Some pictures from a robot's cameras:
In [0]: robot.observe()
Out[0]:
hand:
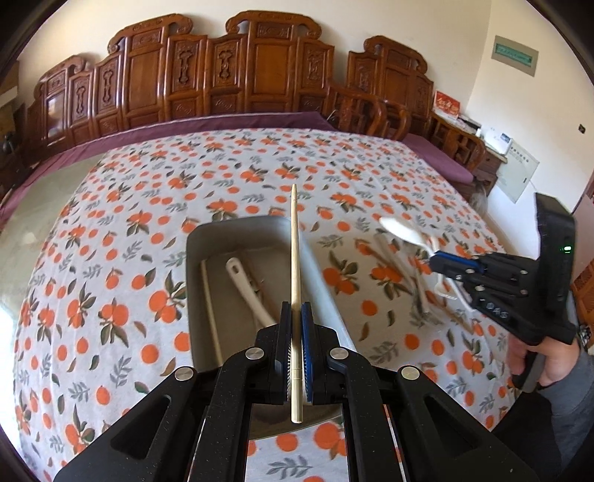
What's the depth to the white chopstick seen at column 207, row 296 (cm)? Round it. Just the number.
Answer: 23
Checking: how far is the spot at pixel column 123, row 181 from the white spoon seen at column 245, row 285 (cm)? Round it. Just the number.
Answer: 37
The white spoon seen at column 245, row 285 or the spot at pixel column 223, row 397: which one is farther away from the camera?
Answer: white spoon seen at column 245, row 285
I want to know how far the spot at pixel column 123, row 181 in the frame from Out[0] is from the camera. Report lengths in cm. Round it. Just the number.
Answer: 35
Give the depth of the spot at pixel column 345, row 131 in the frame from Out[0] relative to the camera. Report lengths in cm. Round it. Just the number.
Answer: 95
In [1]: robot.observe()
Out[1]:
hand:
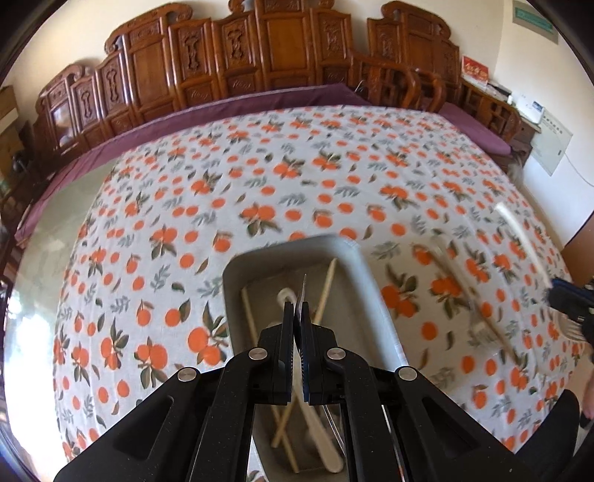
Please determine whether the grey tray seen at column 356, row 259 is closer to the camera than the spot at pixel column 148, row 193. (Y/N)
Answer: Y
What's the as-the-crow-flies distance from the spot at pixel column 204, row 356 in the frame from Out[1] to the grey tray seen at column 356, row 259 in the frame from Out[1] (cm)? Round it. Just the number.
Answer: 17
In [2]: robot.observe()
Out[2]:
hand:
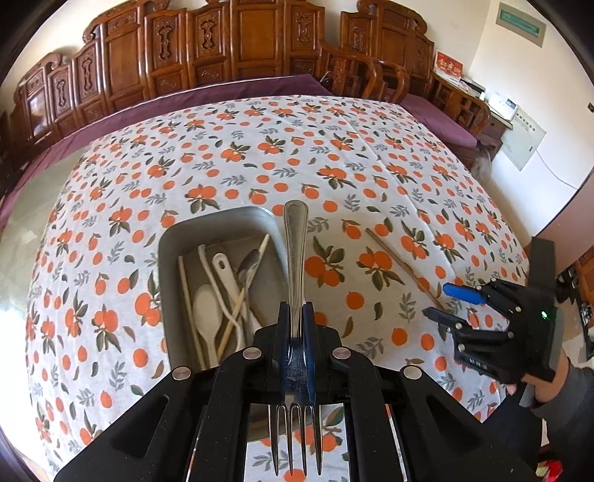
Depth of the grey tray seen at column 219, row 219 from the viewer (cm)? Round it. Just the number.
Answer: 23
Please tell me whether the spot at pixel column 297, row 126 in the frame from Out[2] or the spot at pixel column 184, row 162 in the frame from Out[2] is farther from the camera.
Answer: spot at pixel column 297, row 126 in the frame from Out[2]
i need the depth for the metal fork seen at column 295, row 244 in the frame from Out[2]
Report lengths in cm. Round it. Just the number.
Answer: 15
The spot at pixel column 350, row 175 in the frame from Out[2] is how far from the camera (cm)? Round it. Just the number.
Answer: 35
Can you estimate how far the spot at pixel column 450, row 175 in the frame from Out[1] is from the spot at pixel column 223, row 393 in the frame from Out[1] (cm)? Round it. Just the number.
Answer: 47
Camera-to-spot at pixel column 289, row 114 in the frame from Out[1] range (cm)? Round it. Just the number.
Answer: 48
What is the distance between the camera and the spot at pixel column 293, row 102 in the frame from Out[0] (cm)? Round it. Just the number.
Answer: 106
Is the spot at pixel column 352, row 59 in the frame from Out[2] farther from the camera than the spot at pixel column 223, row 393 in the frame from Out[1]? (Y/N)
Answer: Y
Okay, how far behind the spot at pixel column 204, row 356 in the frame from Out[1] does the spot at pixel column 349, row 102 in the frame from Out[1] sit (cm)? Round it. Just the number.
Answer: 60
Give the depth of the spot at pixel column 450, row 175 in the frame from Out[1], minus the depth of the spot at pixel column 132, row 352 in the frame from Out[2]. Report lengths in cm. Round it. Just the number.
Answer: 17
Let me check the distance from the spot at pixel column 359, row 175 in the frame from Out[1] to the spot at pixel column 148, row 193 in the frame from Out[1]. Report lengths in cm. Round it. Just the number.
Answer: 36
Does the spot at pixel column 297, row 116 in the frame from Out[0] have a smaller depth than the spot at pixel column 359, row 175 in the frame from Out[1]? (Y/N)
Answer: N
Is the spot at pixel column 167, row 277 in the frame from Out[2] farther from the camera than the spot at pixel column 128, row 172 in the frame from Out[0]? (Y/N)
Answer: N
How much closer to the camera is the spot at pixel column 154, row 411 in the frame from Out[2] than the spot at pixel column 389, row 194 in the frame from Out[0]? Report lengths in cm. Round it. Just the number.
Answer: 38
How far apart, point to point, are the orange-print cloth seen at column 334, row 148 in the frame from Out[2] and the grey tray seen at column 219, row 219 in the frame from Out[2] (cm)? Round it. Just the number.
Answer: 27
